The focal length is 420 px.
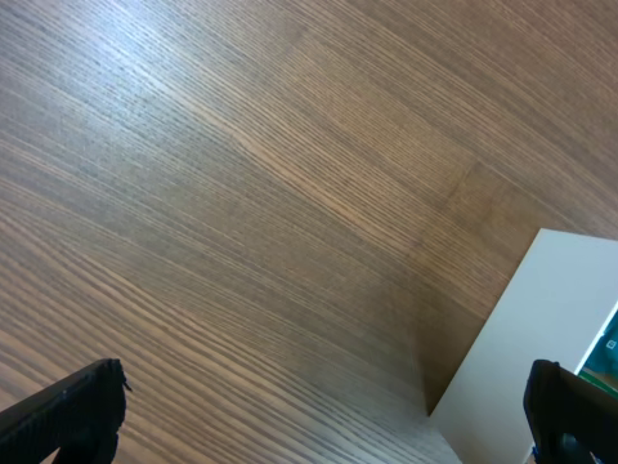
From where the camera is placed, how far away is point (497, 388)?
0.289 meters

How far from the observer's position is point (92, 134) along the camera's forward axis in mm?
291

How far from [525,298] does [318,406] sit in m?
0.182

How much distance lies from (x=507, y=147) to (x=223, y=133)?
0.729 feet

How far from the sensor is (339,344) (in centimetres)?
32.8

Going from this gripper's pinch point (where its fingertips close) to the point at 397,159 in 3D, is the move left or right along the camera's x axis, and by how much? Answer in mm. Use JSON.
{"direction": "right", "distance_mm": 65}

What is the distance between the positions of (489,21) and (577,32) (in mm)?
77

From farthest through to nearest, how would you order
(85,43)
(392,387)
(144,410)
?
(392,387) > (144,410) > (85,43)

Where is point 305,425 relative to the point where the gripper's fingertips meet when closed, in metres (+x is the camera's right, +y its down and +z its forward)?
(-0.006, 0.120, 0.236)

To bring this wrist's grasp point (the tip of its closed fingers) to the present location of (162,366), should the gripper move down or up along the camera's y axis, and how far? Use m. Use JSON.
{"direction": "down", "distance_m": 0.066}

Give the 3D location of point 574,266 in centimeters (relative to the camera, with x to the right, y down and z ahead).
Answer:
(18.4, 2.4, 27.9)

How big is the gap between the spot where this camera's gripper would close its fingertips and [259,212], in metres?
0.224

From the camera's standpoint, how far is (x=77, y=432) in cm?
8.1

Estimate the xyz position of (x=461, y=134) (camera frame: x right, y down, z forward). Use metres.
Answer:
(0.120, -0.076, 0.322)

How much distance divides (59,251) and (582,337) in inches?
13.64

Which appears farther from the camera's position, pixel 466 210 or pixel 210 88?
pixel 466 210

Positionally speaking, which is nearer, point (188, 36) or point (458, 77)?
point (188, 36)

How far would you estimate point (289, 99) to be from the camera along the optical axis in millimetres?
304

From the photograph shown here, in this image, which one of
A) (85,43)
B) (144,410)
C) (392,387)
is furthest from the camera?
(392,387)

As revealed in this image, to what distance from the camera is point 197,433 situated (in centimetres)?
32.2

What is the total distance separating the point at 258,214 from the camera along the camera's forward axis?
0.310 metres

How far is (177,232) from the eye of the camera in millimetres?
304

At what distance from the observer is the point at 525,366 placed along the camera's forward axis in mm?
273

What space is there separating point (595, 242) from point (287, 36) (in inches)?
10.14

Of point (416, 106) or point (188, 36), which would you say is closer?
point (188, 36)

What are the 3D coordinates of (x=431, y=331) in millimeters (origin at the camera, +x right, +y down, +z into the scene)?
(100, 81, 336)

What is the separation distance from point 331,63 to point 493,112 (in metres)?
0.134
